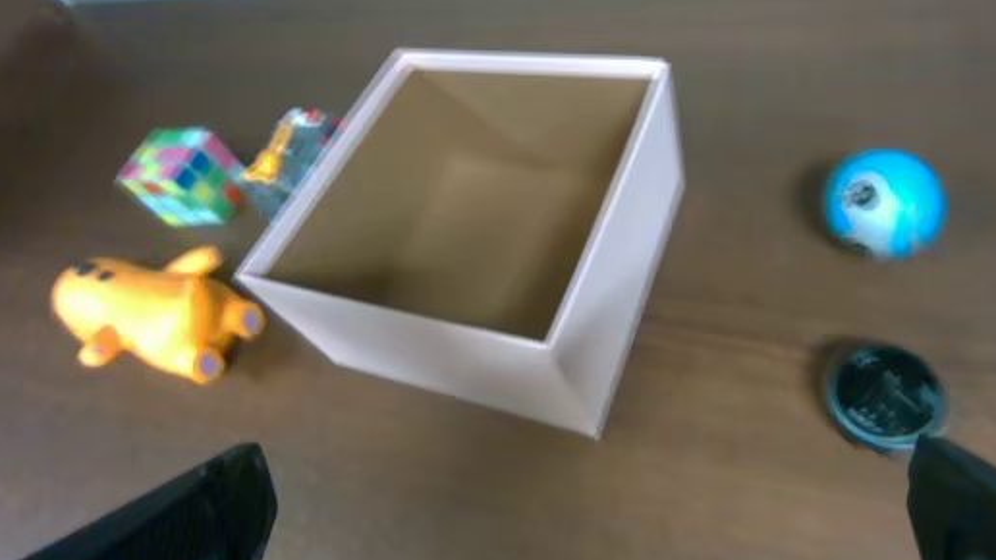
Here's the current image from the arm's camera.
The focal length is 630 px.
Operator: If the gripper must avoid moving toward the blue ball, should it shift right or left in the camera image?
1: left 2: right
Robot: 1
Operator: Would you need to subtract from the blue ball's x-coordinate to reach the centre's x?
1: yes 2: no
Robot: 1
